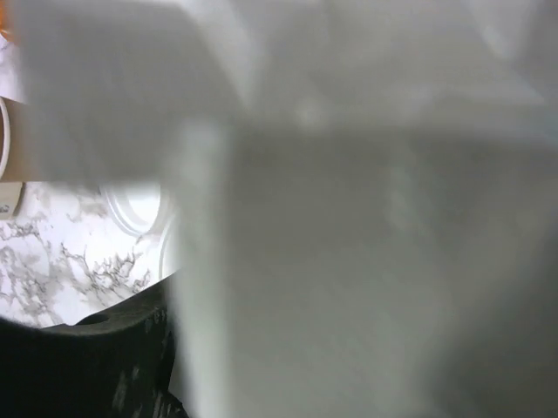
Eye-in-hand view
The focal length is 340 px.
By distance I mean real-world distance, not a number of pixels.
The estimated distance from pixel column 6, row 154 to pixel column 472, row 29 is 0.366 meters.
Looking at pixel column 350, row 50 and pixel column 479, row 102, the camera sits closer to pixel column 479, row 102.
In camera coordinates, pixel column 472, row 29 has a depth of 0.184 meters.
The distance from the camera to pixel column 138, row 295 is 0.094 meters.
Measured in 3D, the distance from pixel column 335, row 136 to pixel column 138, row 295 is 0.178 meters.
